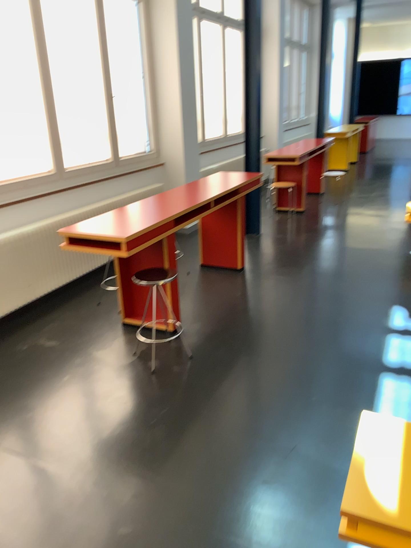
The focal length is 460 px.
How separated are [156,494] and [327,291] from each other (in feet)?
8.19

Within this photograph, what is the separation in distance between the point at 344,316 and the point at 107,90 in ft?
10.7

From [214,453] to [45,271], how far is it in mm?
2378

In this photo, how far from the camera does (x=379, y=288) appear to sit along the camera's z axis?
3961mm

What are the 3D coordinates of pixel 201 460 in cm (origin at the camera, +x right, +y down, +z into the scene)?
(-2, 91, 214)

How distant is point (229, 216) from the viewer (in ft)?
14.5

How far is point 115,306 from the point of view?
12.5 feet

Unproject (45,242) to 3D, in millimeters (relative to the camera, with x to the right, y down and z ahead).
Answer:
(-1352, -221, 3854)

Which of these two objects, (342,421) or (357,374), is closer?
(342,421)

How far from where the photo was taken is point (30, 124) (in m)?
3.95

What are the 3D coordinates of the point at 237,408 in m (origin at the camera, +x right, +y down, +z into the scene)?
(0.18, 0.77, 2.49)

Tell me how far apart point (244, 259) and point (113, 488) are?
10.1 feet

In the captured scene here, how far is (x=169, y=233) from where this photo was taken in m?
3.15

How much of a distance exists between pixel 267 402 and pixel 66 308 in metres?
2.00

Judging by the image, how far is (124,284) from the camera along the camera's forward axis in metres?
3.35

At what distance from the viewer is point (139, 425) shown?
2391 millimetres

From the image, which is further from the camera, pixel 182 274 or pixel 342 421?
pixel 182 274

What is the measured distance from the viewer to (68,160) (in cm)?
454

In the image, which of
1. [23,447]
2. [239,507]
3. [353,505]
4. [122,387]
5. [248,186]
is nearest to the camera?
[353,505]

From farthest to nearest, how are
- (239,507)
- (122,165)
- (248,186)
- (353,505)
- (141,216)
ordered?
(122,165)
(248,186)
(141,216)
(239,507)
(353,505)

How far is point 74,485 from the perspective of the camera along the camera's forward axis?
2.02 m

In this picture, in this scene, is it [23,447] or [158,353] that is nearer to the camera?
[23,447]

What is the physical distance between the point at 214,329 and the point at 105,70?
296 centimetres
